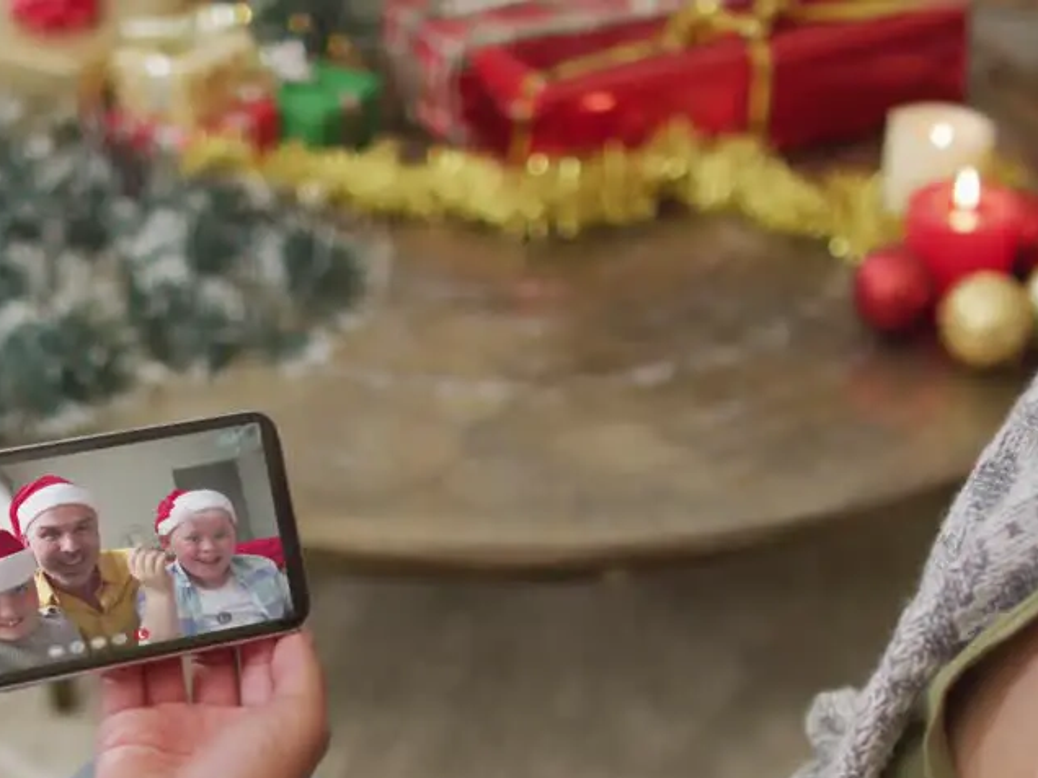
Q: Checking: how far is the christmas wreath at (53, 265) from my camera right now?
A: 139 centimeters.
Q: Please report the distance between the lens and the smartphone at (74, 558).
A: 97 centimeters.
